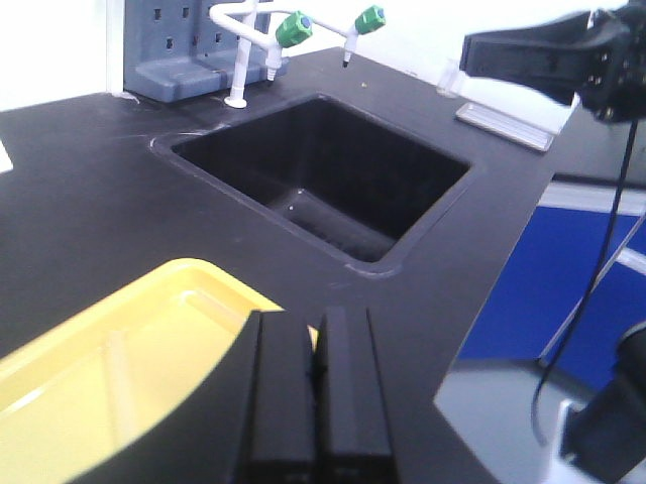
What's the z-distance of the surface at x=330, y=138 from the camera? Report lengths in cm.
116.8 centimeters
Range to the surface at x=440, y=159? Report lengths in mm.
1044 millimeters
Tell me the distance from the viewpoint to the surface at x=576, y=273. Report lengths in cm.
135.2 centimeters
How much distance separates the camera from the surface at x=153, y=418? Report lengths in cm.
41.8 centimeters
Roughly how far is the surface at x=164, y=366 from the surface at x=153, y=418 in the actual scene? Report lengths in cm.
5.2 centimeters
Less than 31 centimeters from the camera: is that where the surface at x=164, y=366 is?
nope
